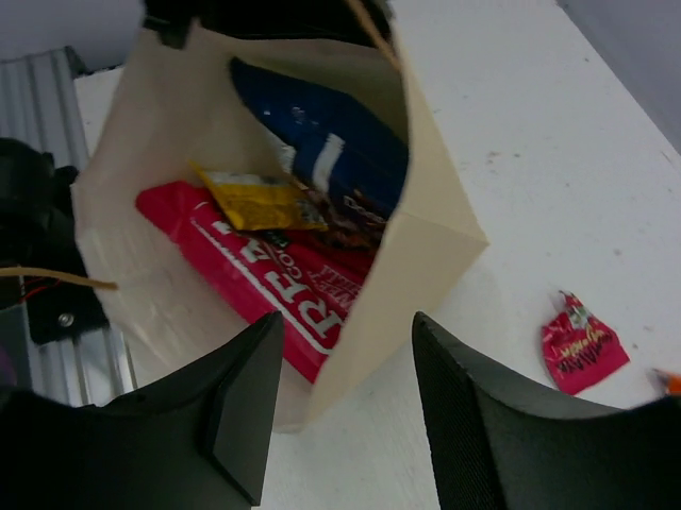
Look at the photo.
Prompt: What depth would a depth sensor at the camera report for the slim yellow bar located at (262, 201)? Report lengths in mm. Reply in plain English.
Response: The slim yellow bar located at (262, 201) sits about 333 mm away.

Prompt: If you stretched a string from the pink bag located at (276, 288) straight to the spot at (48, 224), how long would it be? Report lengths in mm. Reply in plain English.
Response: Best guess: 235 mm.

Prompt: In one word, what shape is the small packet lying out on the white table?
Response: Square

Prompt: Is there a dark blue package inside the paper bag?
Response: Yes, there is.

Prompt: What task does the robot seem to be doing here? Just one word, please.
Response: Packing

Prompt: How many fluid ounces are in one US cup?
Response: 8 fluid ounces

